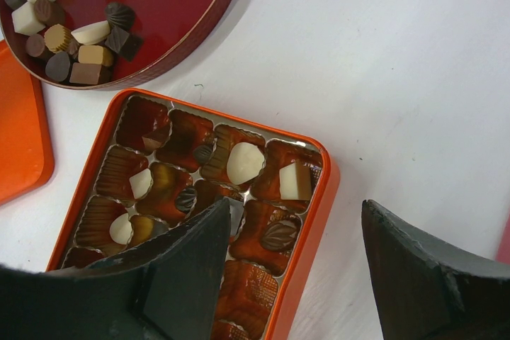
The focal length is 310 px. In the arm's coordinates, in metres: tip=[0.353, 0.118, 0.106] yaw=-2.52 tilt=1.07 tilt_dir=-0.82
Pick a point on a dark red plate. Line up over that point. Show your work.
Dark red plate: pixel (175, 23)
Going straight down, the gripper lands at: (311, 209)
Gap right in the image ≈ -0.146 m
Gap up in the image ≈ 0.187 m
Image right, in the arm's axes = (cos(yaw), sin(yaw)) = (cos(-2.52), sin(-2.52)) = (-0.813, -0.582)
Image up, in the arm's axes = (-sin(yaw), cos(yaw)) = (0.582, -0.813)
Move = gap right × image right + gap up × image up = -0.146 × (-0.813, -0.582) + 0.187 × (0.582, -0.813) = (0.228, -0.067) m
Target = tip + move = (0.353, 0.118) + (0.228, -0.067) = (0.581, 0.051) m
Distance to move = √(0.228² + (-0.067)²) = 0.238 m
Already lined up (within 0.02 m)? 0.238 ≥ 0.02, so no
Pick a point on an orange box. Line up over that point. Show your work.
Orange box: pixel (292, 285)
Going straight down, the gripper lands at: (311, 209)
Gap right in the image ≈ -0.015 m
Gap up in the image ≈ -0.048 m
Image right, in the arm's axes = (cos(yaw), sin(yaw)) = (cos(-2.52), sin(-2.52)) = (-0.813, -0.582)
Image up, in the arm's axes = (-sin(yaw), cos(yaw)) = (0.582, -0.813)
Move = gap right × image right + gap up × image up = -0.015 × (-0.813, -0.582) + (-0.048) × (0.582, -0.813) = (-0.016, 0.048) m
Target = tip + move = (0.353, 0.118) + (-0.016, 0.048) = (0.337, 0.166) m
Distance to move = √((-0.016)² + 0.048²) = 0.051 m
Already lined up (within 0.02 m)? 0.051 ≥ 0.02, so no
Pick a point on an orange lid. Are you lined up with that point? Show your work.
Orange lid: pixel (25, 143)
Going straight down, the gripper lands at: (311, 209)
Gap right in the image ≈ -0.326 m
Gap up in the image ≈ 0.076 m
Image right, in the arm's axes = (cos(yaw), sin(yaw)) = (cos(-2.52), sin(-2.52)) = (-0.813, -0.582)
Image up, in the arm's axes = (-sin(yaw), cos(yaw)) = (0.582, -0.813)
Move = gap right × image right + gap up × image up = -0.326 × (-0.813, -0.582) + 0.076 × (0.582, -0.813) = (0.309, 0.128) m
Target = tip + move = (0.353, 0.118) + (0.309, 0.128) = (0.662, 0.246) m
Distance to move = √(0.309² + 0.128²) = 0.334 m
Lined up (within 0.02 m)? 0.334 ≥ 0.02, so no
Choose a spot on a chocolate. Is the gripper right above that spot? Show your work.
Chocolate: pixel (123, 42)
Going straight down, the gripper lands at: (311, 209)
Gap right in the image ≈ -0.190 m
Gap up in the image ≈ 0.163 m
Image right, in the arm's axes = (cos(yaw), sin(yaw)) = (cos(-2.52), sin(-2.52)) = (-0.813, -0.582)
Image up, in the arm's axes = (-sin(yaw), cos(yaw)) = (0.582, -0.813)
Move = gap right × image right + gap up × image up = -0.190 × (-0.813, -0.582) + 0.163 × (0.582, -0.813) = (0.249, -0.022) m
Target = tip + move = (0.353, 0.118) + (0.249, -0.022) = (0.602, 0.096) m
Distance to move = √(0.249² + (-0.022)²) = 0.250 m
Lined up (within 0.02 m)? 0.250 ≥ 0.02, so no
